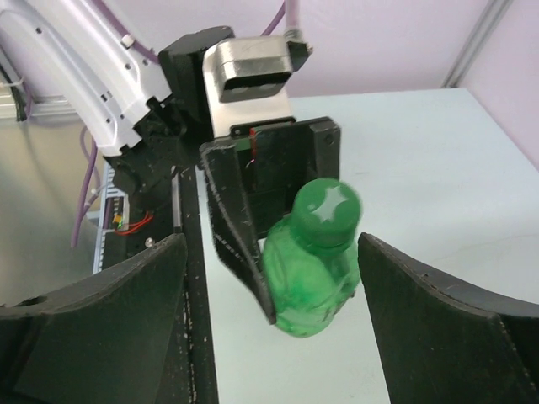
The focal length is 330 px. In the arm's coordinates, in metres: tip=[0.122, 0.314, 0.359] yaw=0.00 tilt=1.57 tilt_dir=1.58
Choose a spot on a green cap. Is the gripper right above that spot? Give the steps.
Green cap: at (326, 210)
Spot straight below the gripper: (261, 308)
Offset right in the image ≈ 0.023 m
Offset up in the image ≈ 0.006 m
Image right, in the arm's axes = (cos(yaw), sin(yaw)) = (cos(0.00), sin(0.00)) = (1.000, 0.000)
Image up, in the arm's axes = (-sin(yaw), cos(yaw)) = (0.000, 1.000)
Move = offset right · image right + offset up · image up = 0.023 · (1.000, 0.000) + 0.006 · (0.000, 1.000) = (0.023, 0.006) m
New position = tip + move = (0.122, 0.314) + (0.023, 0.006) = (0.145, 0.320) m
Length of the move = √(0.023² + 0.006²) = 0.024 m
Lined up (within 0.02 m)? 0.024 ≥ 0.02, so no
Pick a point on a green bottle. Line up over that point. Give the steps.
Green bottle: at (309, 256)
Spot straight below the gripper: (261, 308)
Offset right in the image ≈ 0.021 m
Offset up in the image ≈ 0.001 m
Image right, in the arm's axes = (cos(yaw), sin(yaw)) = (cos(0.00), sin(0.00)) = (1.000, 0.000)
Image up, in the arm's axes = (-sin(yaw), cos(yaw)) = (0.000, 1.000)
Move = offset right · image right + offset up · image up = 0.021 · (1.000, 0.000) + 0.001 · (0.000, 1.000) = (0.021, 0.001) m
New position = tip + move = (0.122, 0.314) + (0.021, 0.001) = (0.143, 0.315) m
Length of the move = √(0.021² + 0.001²) = 0.021 m
Lined up before moving (within 0.02 m)? 0.021 ≥ 0.02, so no
